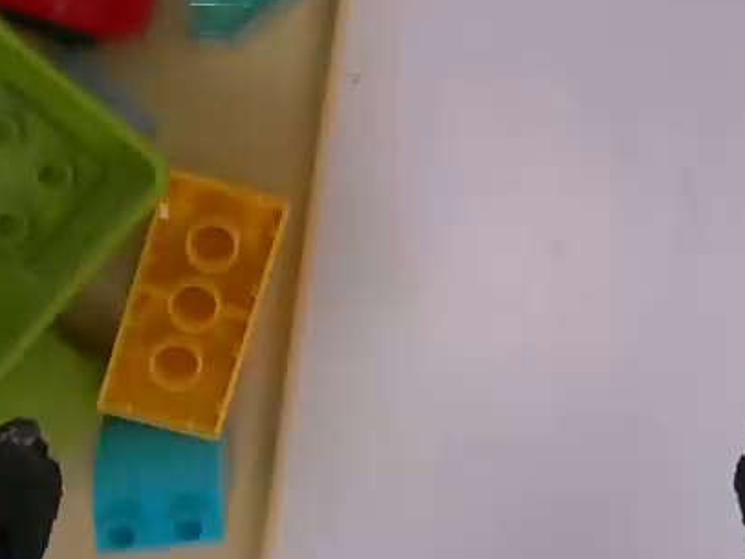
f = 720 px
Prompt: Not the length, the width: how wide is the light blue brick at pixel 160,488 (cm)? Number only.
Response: 3.3

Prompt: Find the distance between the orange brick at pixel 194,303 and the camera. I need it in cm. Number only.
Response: 18.3

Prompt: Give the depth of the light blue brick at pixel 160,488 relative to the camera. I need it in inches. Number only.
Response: 7.1

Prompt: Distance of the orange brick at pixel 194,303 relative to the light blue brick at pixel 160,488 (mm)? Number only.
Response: 48

